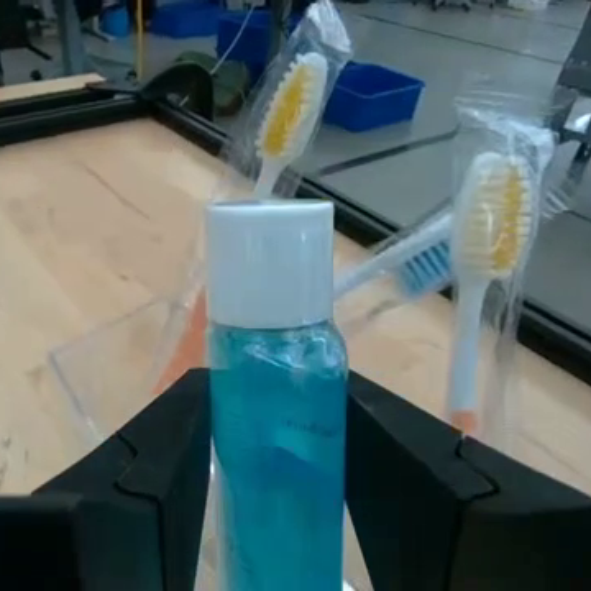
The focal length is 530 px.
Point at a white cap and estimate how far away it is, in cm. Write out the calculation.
Position in the image: (268, 255)
Edge pixels: (269, 201), (269, 327)
Apparent size = 327 - 201 = 126 px
Real size ≈ 2.1 cm
Distance from the camera = focal length × real size / apparent size = 530 × 2.1 / 126 = 8.8 cm
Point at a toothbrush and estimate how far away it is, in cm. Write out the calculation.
Position in the image: (293, 112)
Edge pixels: (265, 115), (310, 135)
Apparent size = √((310 - 265)² + (135 - 115)²) = 49 px
Real size ≈ 1.4 cm
Distance from the camera = focal length × real size / apparent size = 530 × 1.4 / 49 = 15.1 cm
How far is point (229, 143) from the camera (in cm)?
50.4
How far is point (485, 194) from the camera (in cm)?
12.6
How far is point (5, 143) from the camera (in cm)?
51.8
